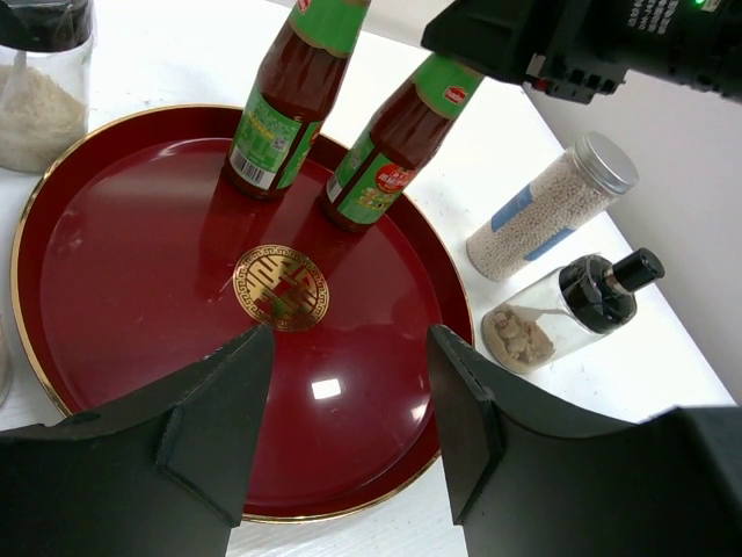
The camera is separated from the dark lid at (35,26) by 20.7 centimeters.
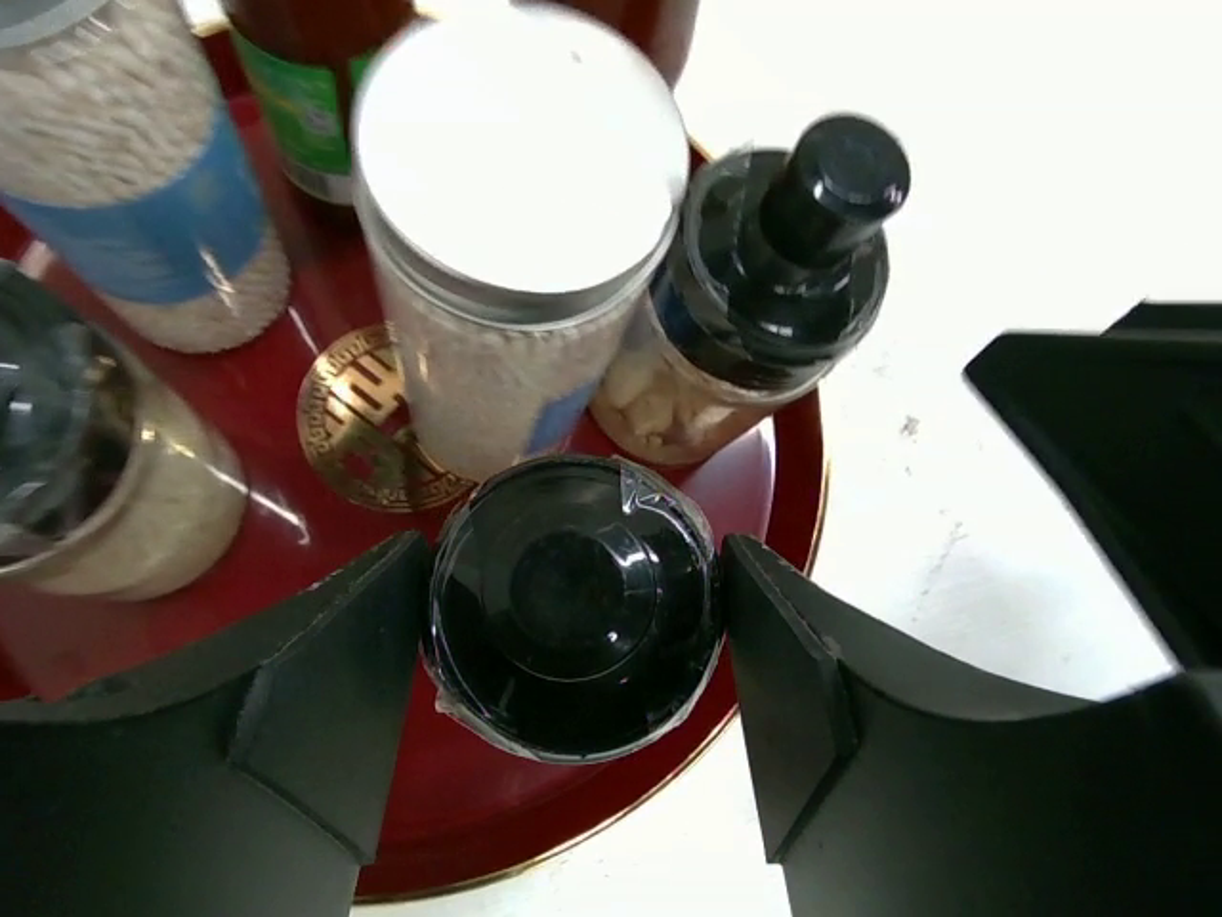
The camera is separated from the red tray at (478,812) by 23.8 centimeters.
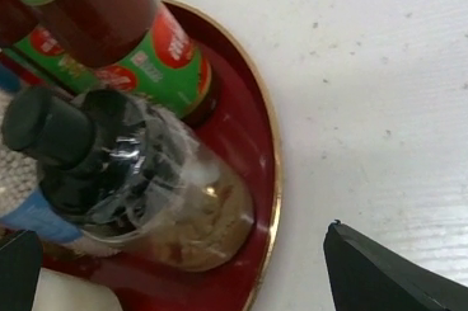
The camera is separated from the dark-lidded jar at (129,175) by 18.4 centimeters.
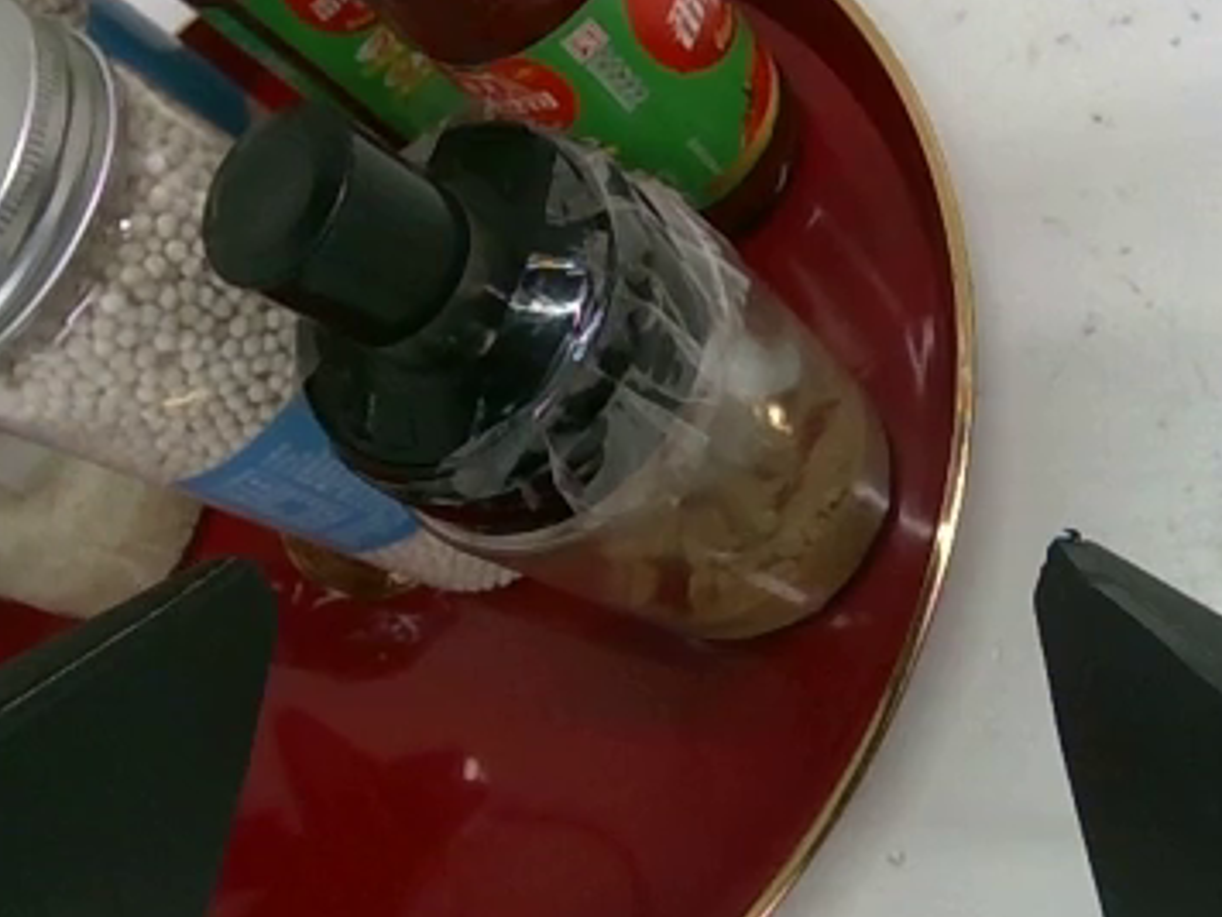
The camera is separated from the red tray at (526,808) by 28.0 centimeters.
